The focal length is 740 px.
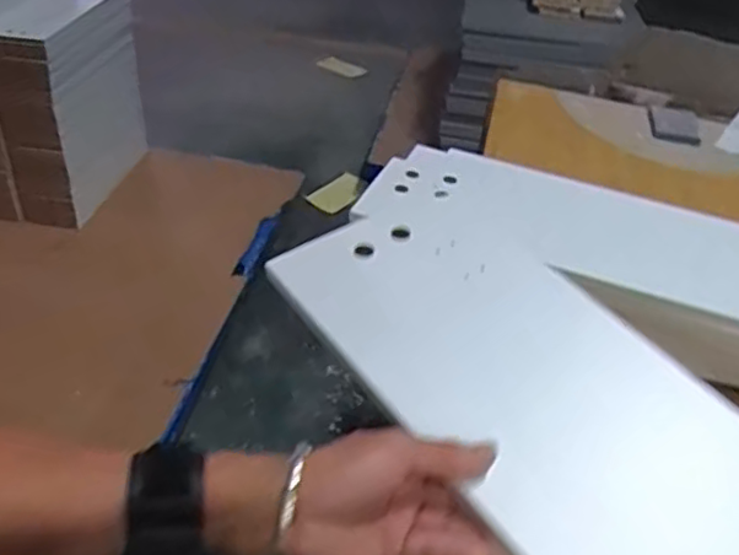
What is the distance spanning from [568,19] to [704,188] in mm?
1522

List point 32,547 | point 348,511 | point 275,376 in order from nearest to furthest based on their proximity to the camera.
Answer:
point 32,547 < point 348,511 < point 275,376

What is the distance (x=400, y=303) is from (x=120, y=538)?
264 millimetres

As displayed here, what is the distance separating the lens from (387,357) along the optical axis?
56.5 cm

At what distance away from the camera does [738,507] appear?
0.414 m

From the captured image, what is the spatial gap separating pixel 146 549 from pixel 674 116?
1.110 metres

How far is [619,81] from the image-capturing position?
4.243ft

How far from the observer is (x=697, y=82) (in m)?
1.280

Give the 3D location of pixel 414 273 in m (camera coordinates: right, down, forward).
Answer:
(0.033, -0.003, 0.545)

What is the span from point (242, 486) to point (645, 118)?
1010mm

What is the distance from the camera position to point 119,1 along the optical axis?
6.097 ft

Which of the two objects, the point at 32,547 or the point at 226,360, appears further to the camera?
the point at 226,360

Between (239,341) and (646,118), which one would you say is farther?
(239,341)

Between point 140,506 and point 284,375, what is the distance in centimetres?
137.3

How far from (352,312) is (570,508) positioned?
0.198 metres

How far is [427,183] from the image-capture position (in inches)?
29.64

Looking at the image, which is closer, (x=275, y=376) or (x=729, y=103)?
(x=729, y=103)

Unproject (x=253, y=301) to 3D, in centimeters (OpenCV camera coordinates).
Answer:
(-28.7, 5.9, 184.1)

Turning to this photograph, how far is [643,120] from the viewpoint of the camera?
117.2 cm

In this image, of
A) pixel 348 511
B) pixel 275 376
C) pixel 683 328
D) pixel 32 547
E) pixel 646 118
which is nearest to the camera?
pixel 32 547

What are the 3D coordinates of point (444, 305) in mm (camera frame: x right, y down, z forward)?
(57, 21, 560)

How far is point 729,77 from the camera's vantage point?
1.258 meters

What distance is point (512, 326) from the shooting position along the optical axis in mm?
562
